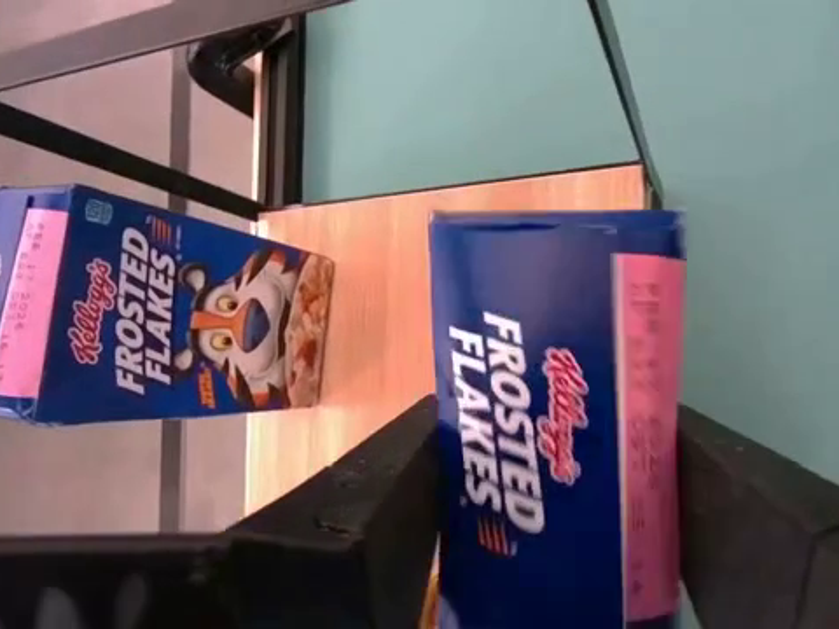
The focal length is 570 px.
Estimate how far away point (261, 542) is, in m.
0.04
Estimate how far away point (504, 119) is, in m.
0.29
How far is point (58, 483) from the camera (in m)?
1.65
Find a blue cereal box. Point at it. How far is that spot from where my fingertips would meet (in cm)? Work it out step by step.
Where the fingertips would meet: pixel (548, 419), depth ≈ 11.0 cm
Blue cereal box: pixel (147, 315), depth ≈ 18.8 cm
Forward = object depth − fingertip depth = 18.8 − 11.0 = 7.8 cm
Right of the fingertips ≈ -12.7 cm
Down from the fingertips ≈ -2.1 cm
Straight-line distance = √(forward² + right² + down²) = √(7.8² + (-12.7)² + (-2.1)²) = 15.1 cm
